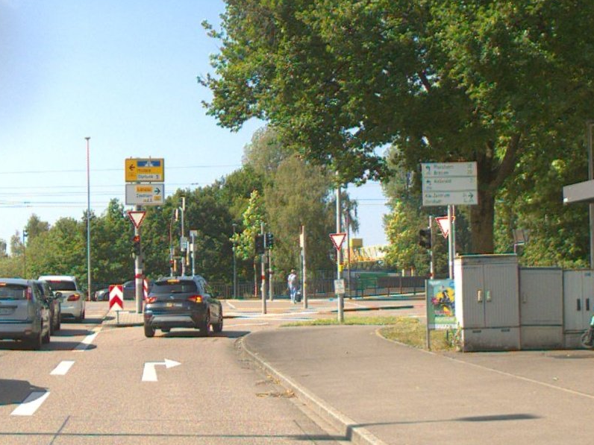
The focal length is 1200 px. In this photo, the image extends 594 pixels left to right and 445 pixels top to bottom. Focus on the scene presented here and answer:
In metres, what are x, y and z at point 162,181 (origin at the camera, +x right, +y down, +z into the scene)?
(-5.64, -1.65, 50.48)

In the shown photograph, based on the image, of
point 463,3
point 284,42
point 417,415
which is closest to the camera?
point 417,415

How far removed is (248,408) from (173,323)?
1665cm

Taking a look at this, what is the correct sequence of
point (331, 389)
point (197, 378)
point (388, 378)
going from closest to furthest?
point (331, 389) → point (388, 378) → point (197, 378)

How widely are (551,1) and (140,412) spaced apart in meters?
10.8

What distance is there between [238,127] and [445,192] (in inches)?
272

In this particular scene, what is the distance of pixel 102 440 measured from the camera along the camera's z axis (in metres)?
11.4

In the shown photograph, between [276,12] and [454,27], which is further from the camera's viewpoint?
[276,12]

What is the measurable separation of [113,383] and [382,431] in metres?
7.19

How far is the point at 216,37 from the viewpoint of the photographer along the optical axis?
2769cm

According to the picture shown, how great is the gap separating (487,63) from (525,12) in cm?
110

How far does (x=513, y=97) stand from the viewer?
2121 centimetres

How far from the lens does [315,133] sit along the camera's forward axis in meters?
25.2

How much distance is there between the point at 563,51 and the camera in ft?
74.2

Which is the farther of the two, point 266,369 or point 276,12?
point 276,12

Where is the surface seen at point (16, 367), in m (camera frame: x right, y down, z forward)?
(-4.86, 2.39, 20.49)

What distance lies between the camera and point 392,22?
26.3 meters

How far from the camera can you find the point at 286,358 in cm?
2129

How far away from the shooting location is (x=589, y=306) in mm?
21785

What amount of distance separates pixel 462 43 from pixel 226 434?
429 inches

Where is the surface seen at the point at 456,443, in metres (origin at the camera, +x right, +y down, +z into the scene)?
(1.37, 1.82, 10.52)

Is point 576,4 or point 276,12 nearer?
point 576,4

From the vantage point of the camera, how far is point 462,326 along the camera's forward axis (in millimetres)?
21440
